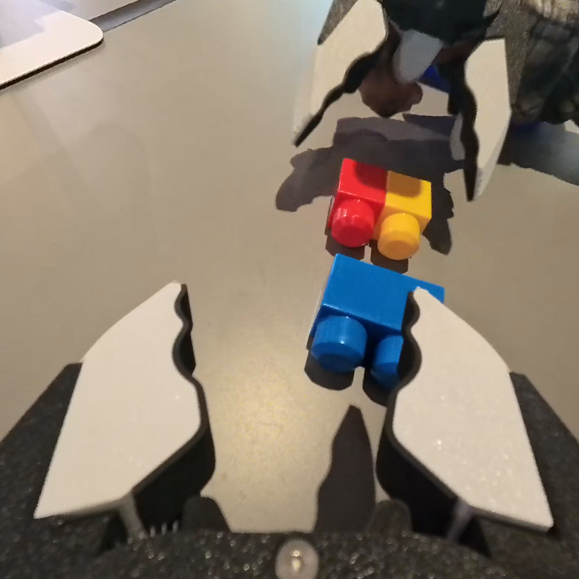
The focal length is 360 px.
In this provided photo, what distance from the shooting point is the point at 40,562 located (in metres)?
0.051

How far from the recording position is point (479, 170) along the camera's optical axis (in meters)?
0.227

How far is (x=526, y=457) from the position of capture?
65 millimetres

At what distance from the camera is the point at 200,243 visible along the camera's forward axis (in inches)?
9.18

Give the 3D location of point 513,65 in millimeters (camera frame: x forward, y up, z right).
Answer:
(226, 135, 137)

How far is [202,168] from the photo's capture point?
277 millimetres

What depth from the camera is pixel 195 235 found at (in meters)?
0.237

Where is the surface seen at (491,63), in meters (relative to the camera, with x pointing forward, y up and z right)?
(0.226, 0.136, 0.123)

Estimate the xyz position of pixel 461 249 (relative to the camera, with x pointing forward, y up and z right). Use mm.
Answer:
(271, 29, 130)

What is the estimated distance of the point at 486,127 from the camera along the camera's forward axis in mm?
226

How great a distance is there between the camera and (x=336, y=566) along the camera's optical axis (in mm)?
47

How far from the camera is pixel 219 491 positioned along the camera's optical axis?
152 millimetres
